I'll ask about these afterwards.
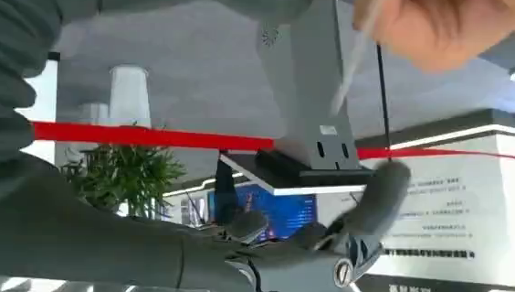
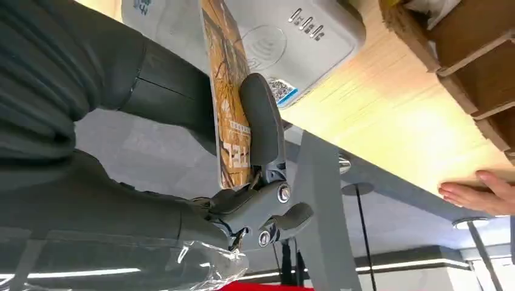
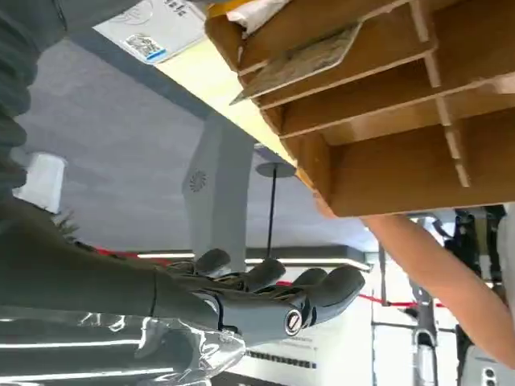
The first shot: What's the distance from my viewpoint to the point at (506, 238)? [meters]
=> Somewhere near 4.97 m.
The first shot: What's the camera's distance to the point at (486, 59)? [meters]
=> Estimated at 3.22 m.
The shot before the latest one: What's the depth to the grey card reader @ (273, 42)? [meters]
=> That's 0.15 m.
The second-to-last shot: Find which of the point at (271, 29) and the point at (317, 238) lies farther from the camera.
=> The point at (317, 238) is more distant.
